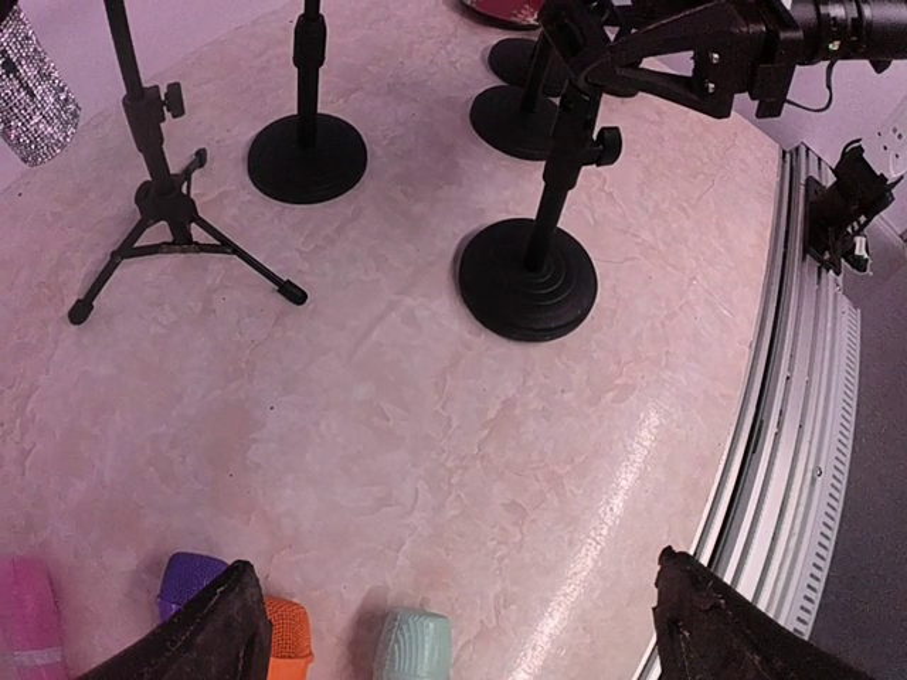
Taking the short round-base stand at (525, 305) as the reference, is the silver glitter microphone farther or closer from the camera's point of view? Closer.
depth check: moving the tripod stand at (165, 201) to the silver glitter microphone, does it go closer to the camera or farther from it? Closer.
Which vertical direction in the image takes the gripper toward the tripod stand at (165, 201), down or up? Up.
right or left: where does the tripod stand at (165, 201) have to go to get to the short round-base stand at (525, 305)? Right.
